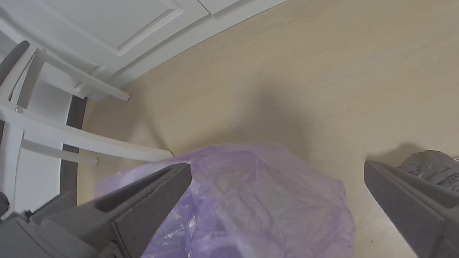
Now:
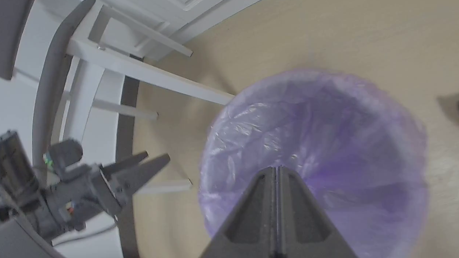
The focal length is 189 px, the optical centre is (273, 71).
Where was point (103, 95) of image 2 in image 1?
[46, 136]
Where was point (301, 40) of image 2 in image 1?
[228, 92]
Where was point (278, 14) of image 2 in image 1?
[209, 62]
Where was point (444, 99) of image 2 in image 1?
[376, 156]
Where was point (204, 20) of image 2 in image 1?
[140, 65]
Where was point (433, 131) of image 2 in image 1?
[365, 192]
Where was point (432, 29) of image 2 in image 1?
[363, 79]
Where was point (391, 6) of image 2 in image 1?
[320, 54]
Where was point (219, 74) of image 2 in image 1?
[152, 124]
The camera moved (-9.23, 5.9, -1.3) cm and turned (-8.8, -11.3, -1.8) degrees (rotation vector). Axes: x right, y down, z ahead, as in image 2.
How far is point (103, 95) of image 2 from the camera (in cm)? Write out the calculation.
In image 1: (46, 136)
Lens distortion: too large to triangulate
Depth ≈ 74.7 cm
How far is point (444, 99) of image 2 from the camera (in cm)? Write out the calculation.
In image 1: (376, 156)
Lens distortion: too large to triangulate
Depth ≈ 27.9 cm
